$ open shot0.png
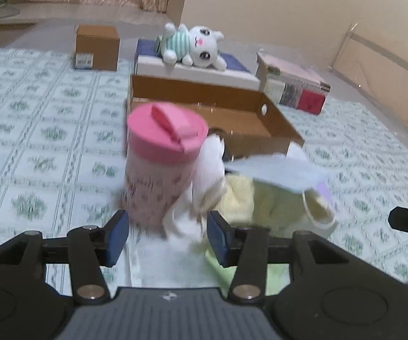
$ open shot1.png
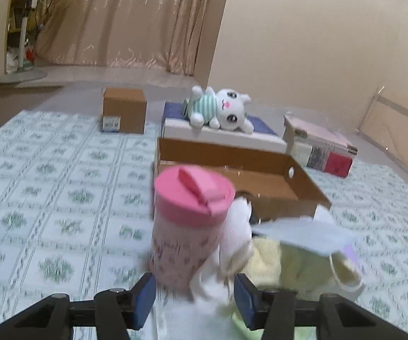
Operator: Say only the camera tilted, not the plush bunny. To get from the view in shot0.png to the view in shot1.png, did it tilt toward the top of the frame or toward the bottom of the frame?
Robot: Toward the top of the frame
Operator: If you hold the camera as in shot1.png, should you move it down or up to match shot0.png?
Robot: Down
